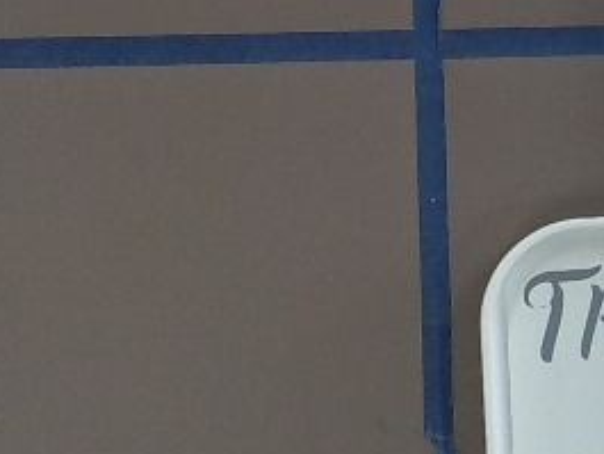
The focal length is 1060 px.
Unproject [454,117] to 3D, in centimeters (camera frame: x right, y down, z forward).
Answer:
(5.1, -3.7, 35.5)

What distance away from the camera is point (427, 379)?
35.7cm

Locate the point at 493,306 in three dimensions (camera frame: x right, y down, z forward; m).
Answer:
(0.063, 0.026, 0.349)

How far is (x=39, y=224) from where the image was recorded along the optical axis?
349mm

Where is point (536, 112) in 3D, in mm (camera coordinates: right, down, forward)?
(79, -38, 356)

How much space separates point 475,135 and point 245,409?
12.0 centimetres

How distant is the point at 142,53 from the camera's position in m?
0.349

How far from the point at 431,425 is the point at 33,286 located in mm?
141

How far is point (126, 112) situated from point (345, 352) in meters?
0.108

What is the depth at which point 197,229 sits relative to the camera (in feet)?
1.154

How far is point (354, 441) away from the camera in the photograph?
35.6cm

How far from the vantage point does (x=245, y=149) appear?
352 millimetres

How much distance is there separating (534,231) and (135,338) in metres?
0.138

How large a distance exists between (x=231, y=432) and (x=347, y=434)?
0.039 m

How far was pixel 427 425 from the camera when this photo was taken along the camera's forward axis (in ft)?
1.171

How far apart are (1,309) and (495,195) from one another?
16.8cm

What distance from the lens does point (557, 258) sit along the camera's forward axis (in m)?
0.354

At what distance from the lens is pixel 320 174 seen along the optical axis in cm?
35.3
